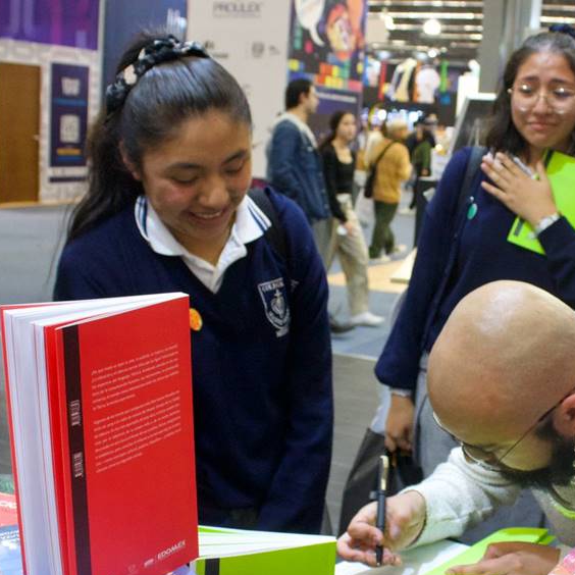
### Taking the red hardcover book located at (102, 446) as the closer one, how much farther is the man's eyeglasses located at (491, 456)? Tell me briefly.
Roughly 0.34 metres.

### What is the distance between the camera and the black pen? Tell me briefly.
Roughly 1.36 metres.

### Depth of point (186, 259) from the viewer? Tell me briefly.
Somewhere near 1.53 metres.

### How far into the scene is the black hair scrunchie located at (146, 64), counting from the camera? Tell me briefly.
It's roughly 1.50 metres from the lens.

### Tell me how far it is between the man's eyeglasses located at (491, 456) and the black hair scrunchie located at (146, 64). Tell me briefly.
Somewhere around 0.57 metres.

### Tell me if point (269, 245) is nearer to the camera than 0.78 metres. True or false?
false

